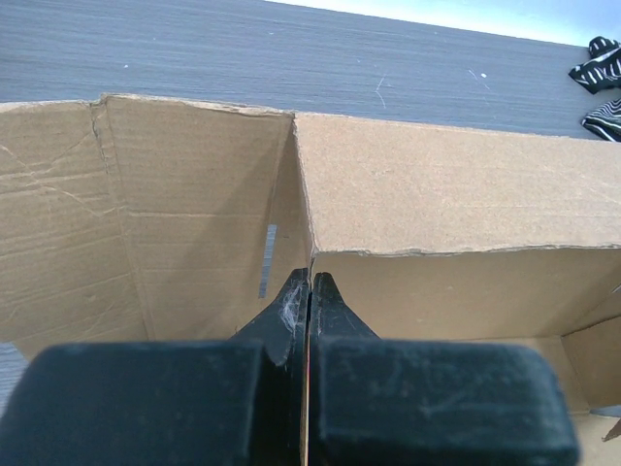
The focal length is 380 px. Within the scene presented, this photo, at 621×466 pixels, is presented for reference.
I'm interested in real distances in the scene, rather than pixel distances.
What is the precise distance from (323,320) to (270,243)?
3.62 inches

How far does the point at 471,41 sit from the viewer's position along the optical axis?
0.542 m

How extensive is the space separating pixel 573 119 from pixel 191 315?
539 millimetres

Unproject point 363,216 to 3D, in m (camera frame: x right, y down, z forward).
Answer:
(0.017, -0.006, 0.122)

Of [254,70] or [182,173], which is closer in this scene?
[182,173]

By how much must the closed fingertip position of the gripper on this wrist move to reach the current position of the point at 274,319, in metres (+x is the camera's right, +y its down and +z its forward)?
(-0.007, 0.005, -0.053)

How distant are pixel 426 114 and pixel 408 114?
24 millimetres

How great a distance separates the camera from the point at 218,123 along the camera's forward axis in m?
0.137

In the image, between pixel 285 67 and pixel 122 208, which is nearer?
pixel 122 208

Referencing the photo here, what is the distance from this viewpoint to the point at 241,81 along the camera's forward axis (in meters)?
0.397

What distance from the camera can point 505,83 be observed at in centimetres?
50.4

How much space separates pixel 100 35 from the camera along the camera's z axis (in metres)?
0.388

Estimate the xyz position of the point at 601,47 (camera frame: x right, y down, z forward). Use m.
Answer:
(0.452, -0.293, 0.588)

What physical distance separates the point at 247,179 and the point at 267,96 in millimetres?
267

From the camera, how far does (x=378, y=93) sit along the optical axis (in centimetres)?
43.5

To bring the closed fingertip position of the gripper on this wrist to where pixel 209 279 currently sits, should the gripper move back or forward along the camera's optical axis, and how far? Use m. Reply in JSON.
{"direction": "forward", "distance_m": 0.043}

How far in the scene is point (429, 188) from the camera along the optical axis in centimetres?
13.7

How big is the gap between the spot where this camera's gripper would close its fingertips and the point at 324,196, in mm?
39

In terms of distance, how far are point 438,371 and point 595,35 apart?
0.819 m

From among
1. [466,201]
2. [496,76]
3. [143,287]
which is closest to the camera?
[466,201]

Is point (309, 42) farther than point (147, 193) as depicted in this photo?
Yes

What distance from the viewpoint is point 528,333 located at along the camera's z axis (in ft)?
0.965

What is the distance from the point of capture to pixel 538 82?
0.526 metres

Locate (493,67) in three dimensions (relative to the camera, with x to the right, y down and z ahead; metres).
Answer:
(0.251, -0.231, 0.519)

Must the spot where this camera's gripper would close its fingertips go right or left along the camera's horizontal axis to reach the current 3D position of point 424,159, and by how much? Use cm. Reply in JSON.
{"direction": "right", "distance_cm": 4.6}

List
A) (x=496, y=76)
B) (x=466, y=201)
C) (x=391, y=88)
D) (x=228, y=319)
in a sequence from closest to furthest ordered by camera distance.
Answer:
(x=466, y=201)
(x=228, y=319)
(x=391, y=88)
(x=496, y=76)

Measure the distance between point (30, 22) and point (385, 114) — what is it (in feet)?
1.223
